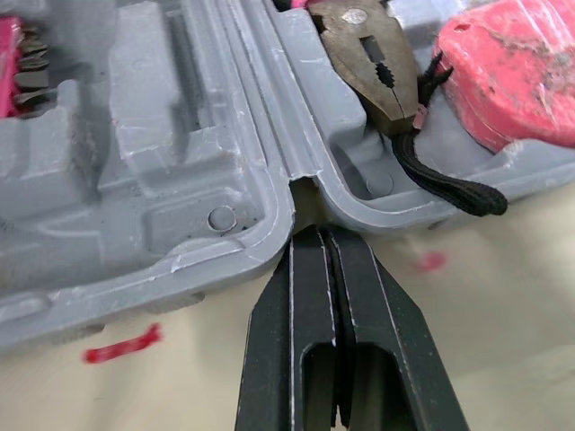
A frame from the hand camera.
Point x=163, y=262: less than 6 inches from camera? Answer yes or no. yes
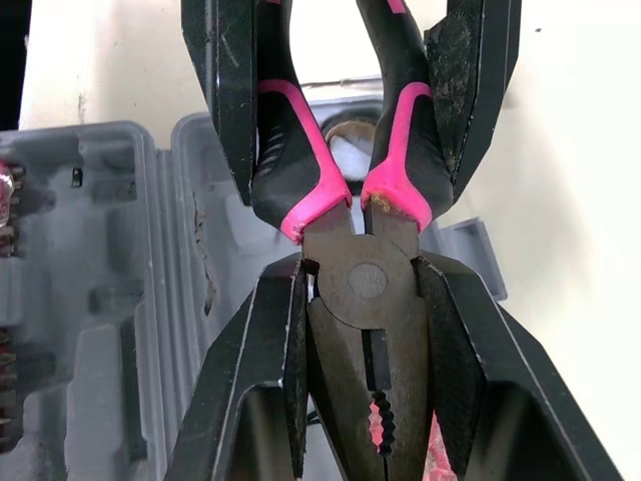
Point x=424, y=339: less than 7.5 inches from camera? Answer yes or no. yes
